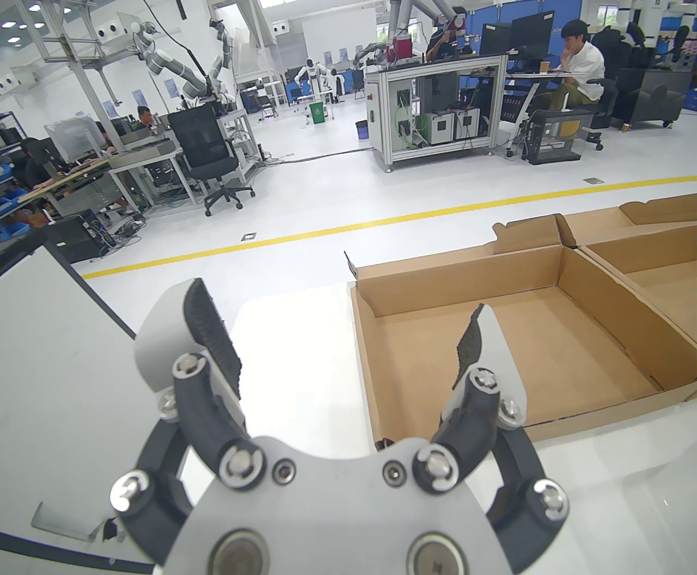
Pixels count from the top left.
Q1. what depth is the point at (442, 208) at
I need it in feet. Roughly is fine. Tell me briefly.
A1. Depth: 7 ft.

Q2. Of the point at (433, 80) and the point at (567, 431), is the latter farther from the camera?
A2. no

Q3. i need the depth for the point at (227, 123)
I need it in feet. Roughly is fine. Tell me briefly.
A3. Approximately 10 ft.

